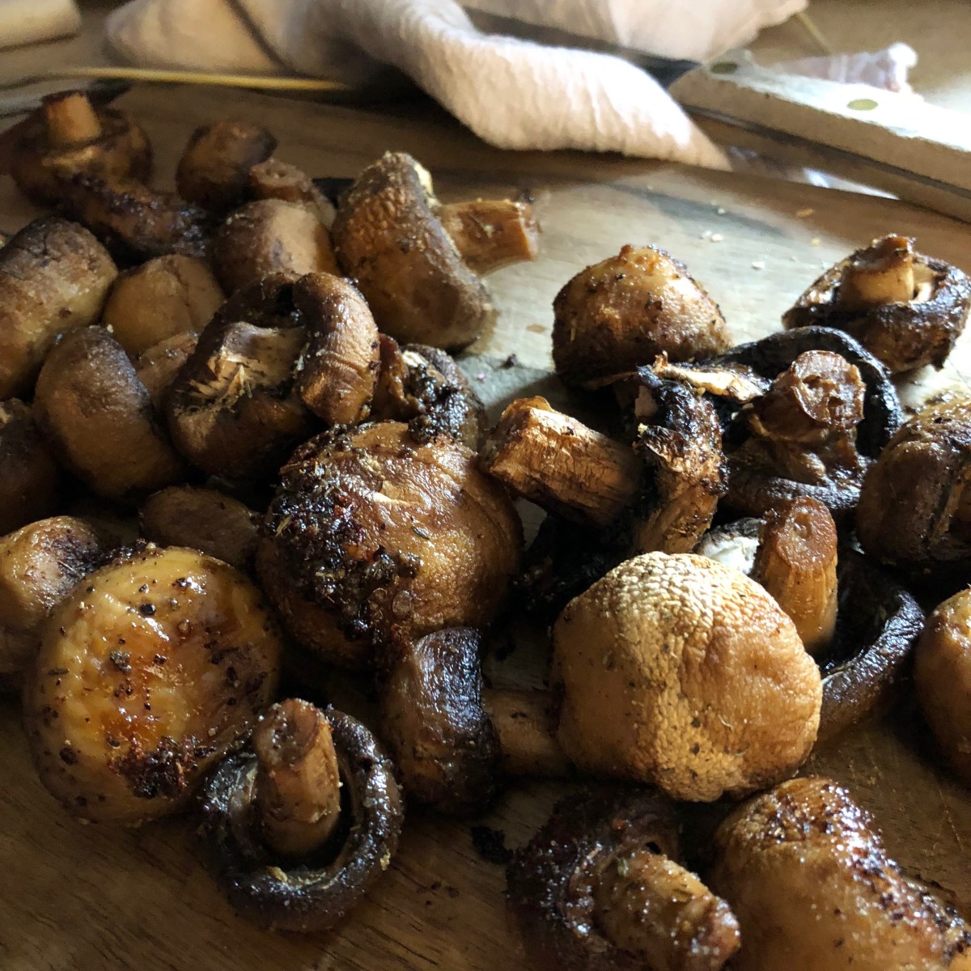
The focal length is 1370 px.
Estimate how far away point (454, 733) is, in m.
0.194
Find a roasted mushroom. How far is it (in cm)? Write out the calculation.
Pixel: (146, 681)
Opposite edges: (65, 806), (226, 565)
Size in pixels = sqrt((226 - 65)^2 + (806 - 565)^2) = 290 px
True size: about 4.1 cm
Depth = focal length * true size / size in pixels = 1370 * 4.1 / 290 = 19.4 cm
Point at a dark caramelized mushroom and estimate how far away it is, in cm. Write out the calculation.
Pixel: (383, 540)
Opposite edges: (257, 563), (518, 516)
Size in pixels = sqrt((518 - 257)^2 + (563 - 516)^2) = 265 px
True size: about 3.9 cm
Depth = focal length * true size / size in pixels = 1370 * 3.9 / 265 = 20.2 cm
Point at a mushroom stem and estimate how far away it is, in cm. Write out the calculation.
Pixel: (560, 463)
Opposite edges: (492, 430), (632, 498)
Size in pixels = sqrt((632 - 492)^2 + (498 - 430)^2) = 156 px
True size: about 2.4 cm
Depth = focal length * true size / size in pixels = 1370 * 2.4 / 156 = 21.1 cm
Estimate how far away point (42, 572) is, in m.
0.211
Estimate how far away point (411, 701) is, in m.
0.194
